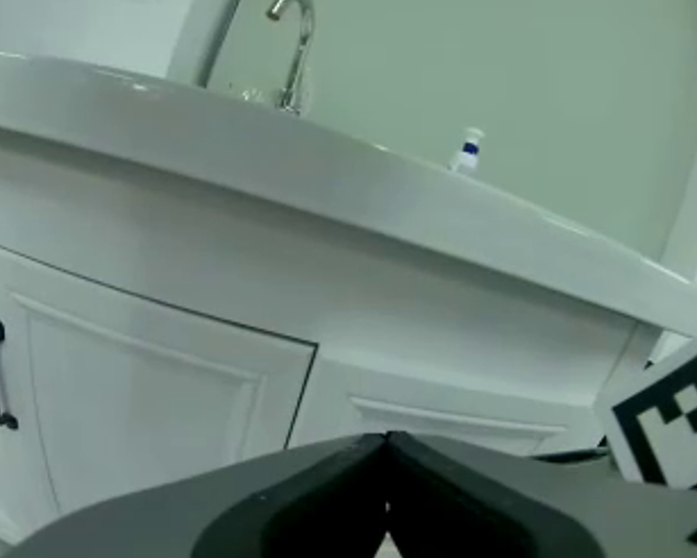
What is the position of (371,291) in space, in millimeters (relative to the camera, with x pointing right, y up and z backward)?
(15, -9, -236)

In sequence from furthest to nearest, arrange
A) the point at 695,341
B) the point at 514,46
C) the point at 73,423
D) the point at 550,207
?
the point at 550,207
the point at 514,46
the point at 73,423
the point at 695,341

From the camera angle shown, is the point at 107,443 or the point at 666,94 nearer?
the point at 107,443

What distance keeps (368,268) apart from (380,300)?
25 mm

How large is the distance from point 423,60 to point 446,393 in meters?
0.779

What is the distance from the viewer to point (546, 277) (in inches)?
7.96

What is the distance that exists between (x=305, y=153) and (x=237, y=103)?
44 mm

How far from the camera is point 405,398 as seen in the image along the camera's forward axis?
25.4cm

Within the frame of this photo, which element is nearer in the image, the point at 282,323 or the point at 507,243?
the point at 507,243

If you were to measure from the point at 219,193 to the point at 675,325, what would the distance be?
1.244 feet

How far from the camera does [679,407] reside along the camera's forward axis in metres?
0.091

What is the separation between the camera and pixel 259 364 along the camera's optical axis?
24.8 centimetres

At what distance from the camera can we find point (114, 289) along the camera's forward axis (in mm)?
226

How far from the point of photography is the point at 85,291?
224 millimetres

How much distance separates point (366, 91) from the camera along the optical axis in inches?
29.10

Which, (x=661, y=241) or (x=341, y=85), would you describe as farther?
(x=661, y=241)

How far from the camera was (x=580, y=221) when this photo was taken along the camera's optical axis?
2.887 ft

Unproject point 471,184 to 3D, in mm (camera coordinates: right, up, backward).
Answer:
(69, 54, -183)

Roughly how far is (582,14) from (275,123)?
109.8cm

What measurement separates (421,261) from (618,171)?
1.035 metres

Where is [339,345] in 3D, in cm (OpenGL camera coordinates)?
(-0.7, -4.9, -24.7)

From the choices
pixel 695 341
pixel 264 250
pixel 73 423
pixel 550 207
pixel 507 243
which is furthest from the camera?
pixel 550 207

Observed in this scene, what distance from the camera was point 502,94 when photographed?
2.488ft
